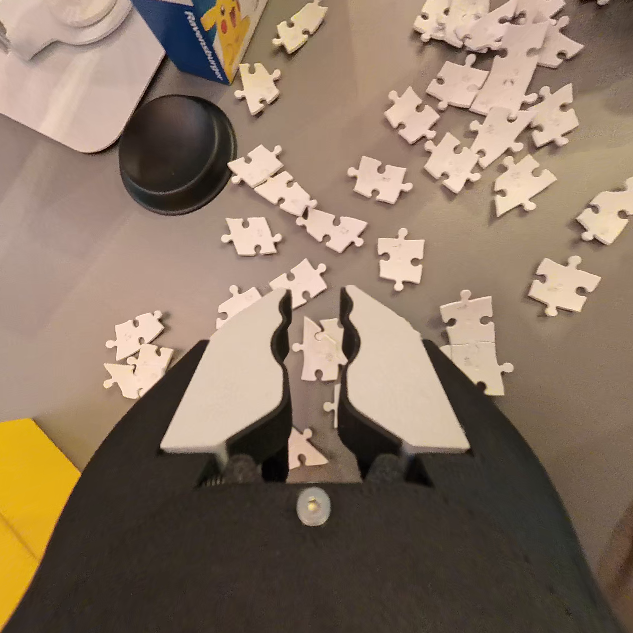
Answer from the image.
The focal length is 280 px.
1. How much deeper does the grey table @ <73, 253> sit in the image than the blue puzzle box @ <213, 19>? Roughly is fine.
4 cm
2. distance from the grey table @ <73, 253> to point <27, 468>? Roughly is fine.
15 cm
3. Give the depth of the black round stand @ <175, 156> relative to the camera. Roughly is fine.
19 cm
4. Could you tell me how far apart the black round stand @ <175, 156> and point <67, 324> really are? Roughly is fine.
15 cm
